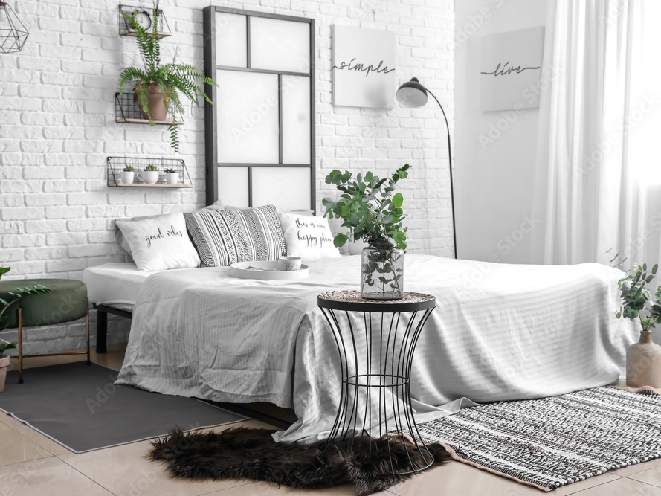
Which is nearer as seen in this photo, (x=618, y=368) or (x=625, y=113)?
(x=618, y=368)

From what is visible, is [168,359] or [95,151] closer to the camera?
[168,359]

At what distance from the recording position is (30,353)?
14.3 ft

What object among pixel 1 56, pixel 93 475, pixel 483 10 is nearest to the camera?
pixel 93 475

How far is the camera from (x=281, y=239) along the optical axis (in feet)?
15.2

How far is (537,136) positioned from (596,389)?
7.97ft

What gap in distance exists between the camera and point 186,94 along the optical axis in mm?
4650

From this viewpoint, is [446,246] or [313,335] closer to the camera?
[313,335]

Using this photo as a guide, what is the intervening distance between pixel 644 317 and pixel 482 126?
2481mm

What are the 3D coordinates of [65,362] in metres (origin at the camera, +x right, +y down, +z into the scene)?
(-1.45, 0.63, 4.26)

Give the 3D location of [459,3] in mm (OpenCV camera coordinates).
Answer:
(985, -1864, 5998)

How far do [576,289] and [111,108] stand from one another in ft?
9.05

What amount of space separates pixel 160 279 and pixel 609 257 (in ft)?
9.58

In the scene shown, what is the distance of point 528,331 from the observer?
345cm

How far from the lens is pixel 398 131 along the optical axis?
5.77 meters

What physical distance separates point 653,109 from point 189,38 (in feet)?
9.47

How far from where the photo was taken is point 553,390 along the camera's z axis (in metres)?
3.45

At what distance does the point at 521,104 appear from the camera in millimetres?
5617

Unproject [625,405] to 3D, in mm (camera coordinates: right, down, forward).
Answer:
(1230, 657, 3292)

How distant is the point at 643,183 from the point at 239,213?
2478mm

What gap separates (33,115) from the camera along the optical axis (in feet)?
14.1

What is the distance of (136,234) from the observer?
170 inches

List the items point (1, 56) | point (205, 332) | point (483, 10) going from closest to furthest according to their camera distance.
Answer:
point (205, 332), point (1, 56), point (483, 10)
